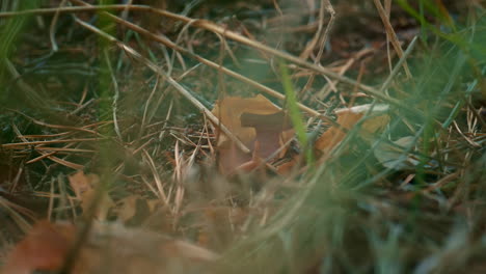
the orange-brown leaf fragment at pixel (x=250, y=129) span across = 4 centimeters
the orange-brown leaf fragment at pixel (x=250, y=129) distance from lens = 39 centimeters
